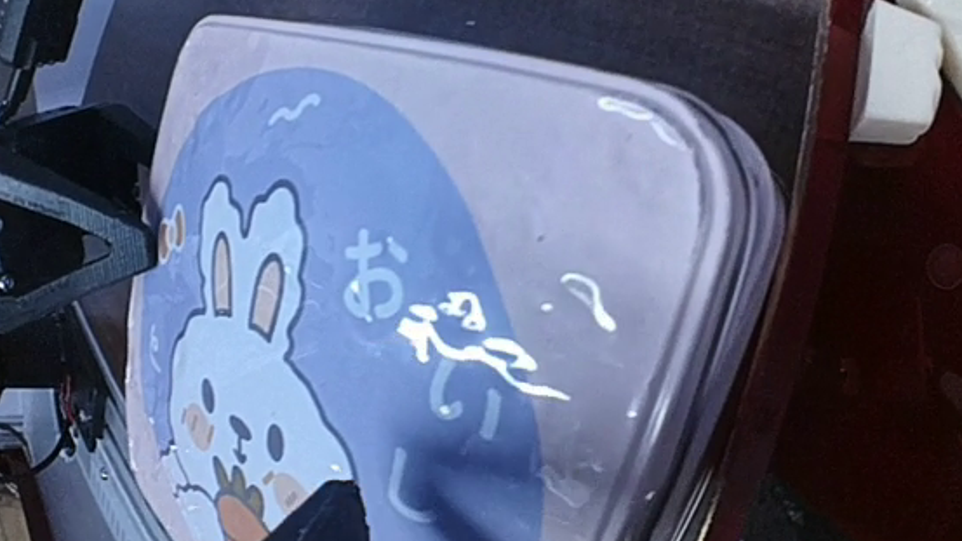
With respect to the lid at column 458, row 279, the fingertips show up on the right side of the frame.
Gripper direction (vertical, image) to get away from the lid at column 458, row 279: down.
